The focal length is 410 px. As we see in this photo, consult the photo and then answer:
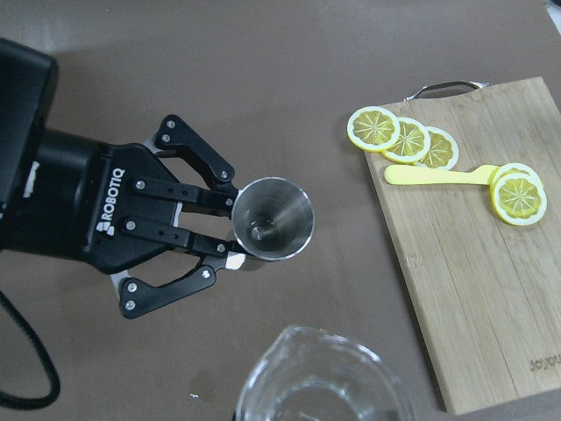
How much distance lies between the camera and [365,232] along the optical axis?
1.428ft

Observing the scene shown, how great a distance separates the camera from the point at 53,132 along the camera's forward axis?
0.23m

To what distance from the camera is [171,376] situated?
0.38 metres

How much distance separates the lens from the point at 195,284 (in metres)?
0.25

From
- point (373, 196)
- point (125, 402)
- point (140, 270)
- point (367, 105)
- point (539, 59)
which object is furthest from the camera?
point (539, 59)

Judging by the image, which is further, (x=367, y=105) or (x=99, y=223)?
(x=367, y=105)

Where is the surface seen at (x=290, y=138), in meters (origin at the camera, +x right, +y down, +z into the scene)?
(0.011, -0.083, 0.472)

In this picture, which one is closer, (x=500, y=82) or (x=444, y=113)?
(x=444, y=113)

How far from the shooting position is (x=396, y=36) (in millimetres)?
529

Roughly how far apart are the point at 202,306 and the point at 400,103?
316 millimetres

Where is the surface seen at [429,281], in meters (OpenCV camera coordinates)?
(0.146, 0.071, 0.402)

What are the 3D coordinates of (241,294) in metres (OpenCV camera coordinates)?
(-0.040, 0.086, 0.408)

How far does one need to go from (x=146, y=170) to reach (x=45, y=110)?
0.222 ft

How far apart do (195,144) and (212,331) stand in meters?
0.20

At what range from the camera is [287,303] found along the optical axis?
1.333 ft

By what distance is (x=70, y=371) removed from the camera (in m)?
0.38

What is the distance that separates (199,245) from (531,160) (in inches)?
15.44

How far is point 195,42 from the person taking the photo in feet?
1.69

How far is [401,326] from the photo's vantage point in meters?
0.40

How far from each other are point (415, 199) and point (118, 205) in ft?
1.00

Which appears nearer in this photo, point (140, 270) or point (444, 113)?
point (140, 270)

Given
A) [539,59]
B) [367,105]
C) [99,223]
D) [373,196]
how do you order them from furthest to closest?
[539,59], [367,105], [373,196], [99,223]

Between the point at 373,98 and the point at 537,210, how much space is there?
219 millimetres
